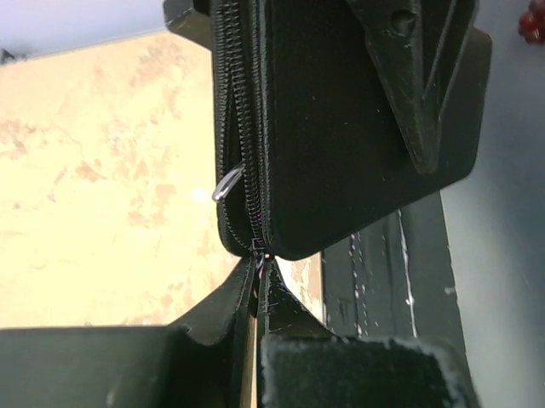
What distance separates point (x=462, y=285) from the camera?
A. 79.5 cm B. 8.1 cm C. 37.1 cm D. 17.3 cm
C. 37.1 cm

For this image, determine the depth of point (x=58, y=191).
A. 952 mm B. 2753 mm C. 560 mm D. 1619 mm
C. 560 mm

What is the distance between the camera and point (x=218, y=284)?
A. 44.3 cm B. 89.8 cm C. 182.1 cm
A. 44.3 cm

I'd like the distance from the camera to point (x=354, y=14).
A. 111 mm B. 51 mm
A. 111 mm

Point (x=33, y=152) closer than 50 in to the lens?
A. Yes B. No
A. Yes

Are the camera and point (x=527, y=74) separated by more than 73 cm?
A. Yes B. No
B. No

